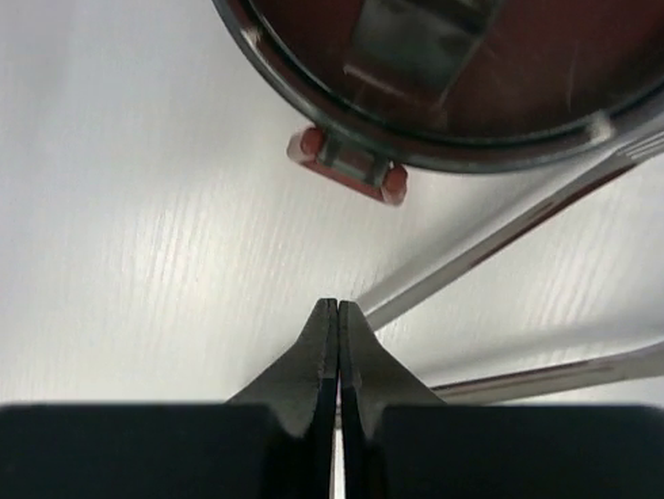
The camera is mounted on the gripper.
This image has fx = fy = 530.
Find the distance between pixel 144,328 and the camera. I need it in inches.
10.8 inches or so.
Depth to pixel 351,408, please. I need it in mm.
Looks like 79 millimeters.
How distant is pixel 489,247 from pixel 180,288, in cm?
~15.2 centimeters
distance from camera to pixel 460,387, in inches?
Approximately 10.4 inches.
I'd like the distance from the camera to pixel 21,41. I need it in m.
Approximately 0.238 meters.
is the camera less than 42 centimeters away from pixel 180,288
yes
